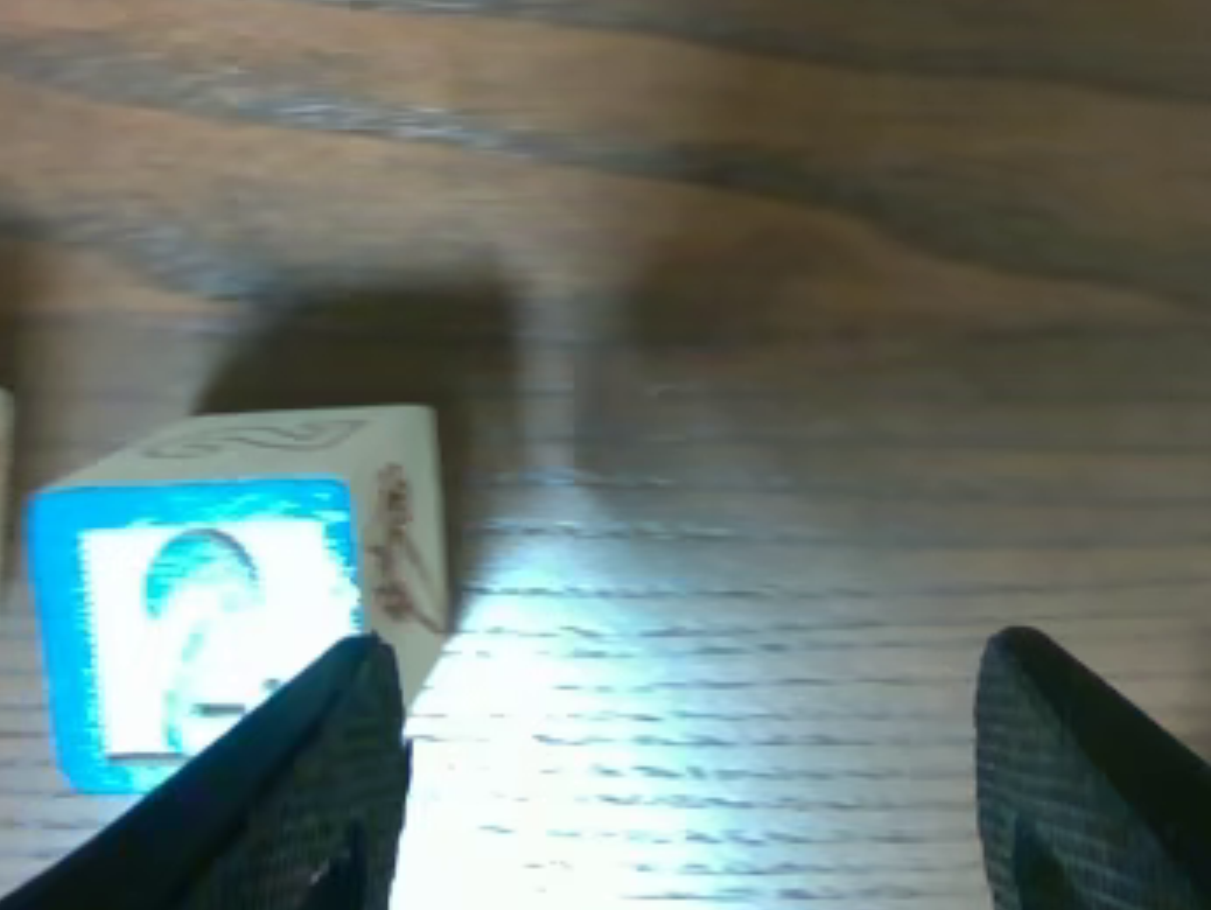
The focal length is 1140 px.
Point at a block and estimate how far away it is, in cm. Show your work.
Location: (239, 544)
Opposite edges: (39, 622), (444, 566)
Span in the image = sqrt((444 - 39)^2 + (622 - 566)^2) = 409 px
Real span ≈ 3.9 cm
Distance = focal length * real span / span in the image = 1140 * 3.9 / 409 = 10.9 cm
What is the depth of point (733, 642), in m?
0.132
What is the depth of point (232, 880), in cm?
6.6
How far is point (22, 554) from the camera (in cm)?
13.4
